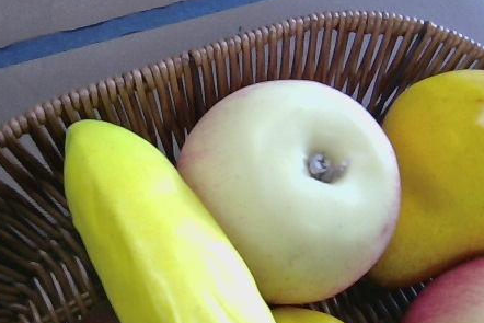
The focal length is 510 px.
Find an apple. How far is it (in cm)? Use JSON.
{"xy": [289, 161], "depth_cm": 15.9}
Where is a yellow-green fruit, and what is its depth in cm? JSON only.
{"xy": [476, 134], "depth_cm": 17.8}
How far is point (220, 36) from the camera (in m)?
0.249
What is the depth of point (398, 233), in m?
0.197
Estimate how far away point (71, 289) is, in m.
0.206
